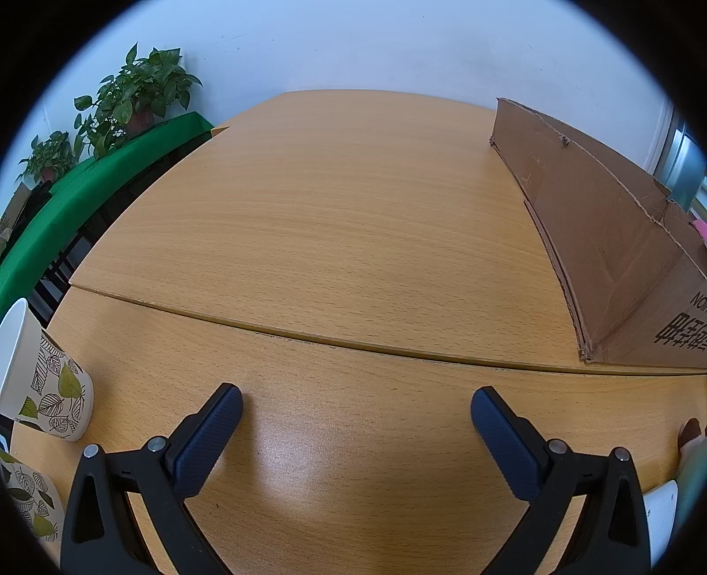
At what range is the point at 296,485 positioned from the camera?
0.090m

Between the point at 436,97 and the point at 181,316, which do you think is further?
the point at 436,97

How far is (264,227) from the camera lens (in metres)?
0.181

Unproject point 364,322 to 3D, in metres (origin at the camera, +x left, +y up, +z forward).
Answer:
(-0.004, -0.008, 0.136)

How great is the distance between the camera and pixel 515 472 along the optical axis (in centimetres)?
6.4

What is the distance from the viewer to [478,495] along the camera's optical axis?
0.276 ft

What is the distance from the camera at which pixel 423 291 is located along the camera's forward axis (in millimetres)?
148

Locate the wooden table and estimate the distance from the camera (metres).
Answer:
(354, 221), 0.184 metres

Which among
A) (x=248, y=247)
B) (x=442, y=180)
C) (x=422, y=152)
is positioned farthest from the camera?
(x=422, y=152)

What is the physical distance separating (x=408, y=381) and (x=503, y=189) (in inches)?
8.99

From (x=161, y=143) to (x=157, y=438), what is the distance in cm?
93.6

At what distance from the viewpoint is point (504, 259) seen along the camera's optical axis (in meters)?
0.166

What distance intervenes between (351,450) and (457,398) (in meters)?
0.052

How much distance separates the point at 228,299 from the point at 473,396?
13.6 cm

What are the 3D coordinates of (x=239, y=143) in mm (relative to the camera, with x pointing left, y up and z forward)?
(159, 224, 299)

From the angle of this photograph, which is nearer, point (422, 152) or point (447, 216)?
point (447, 216)

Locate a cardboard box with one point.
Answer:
[610,248]

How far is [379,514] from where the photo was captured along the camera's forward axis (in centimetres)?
8.2

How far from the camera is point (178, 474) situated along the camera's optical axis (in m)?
0.053
